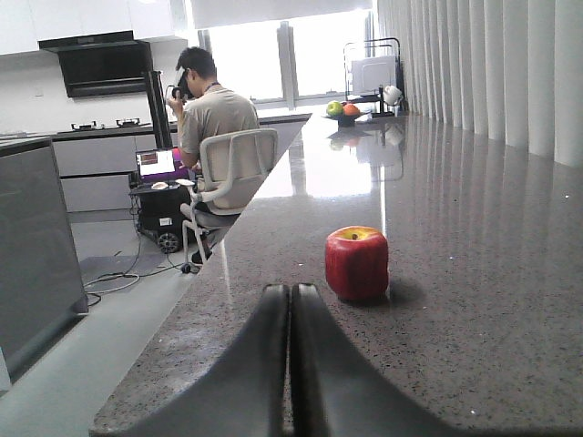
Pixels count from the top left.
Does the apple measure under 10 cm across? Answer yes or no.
yes

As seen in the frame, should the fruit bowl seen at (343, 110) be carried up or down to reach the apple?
down

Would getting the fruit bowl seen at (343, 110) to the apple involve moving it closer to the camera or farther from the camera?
closer

